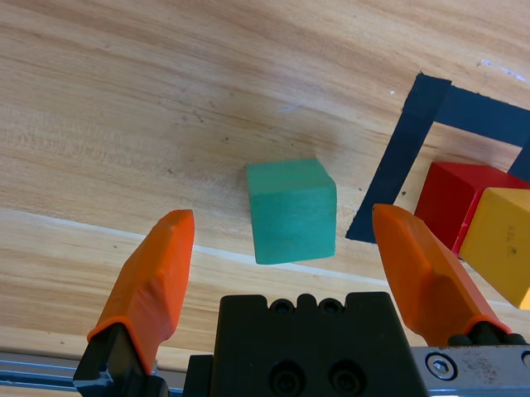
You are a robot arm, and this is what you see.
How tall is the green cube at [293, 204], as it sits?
about 1.6 inches
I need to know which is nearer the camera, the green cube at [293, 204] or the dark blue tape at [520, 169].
the green cube
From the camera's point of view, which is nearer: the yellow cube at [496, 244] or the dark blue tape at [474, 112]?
the yellow cube
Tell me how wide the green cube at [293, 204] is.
about 1.6 inches
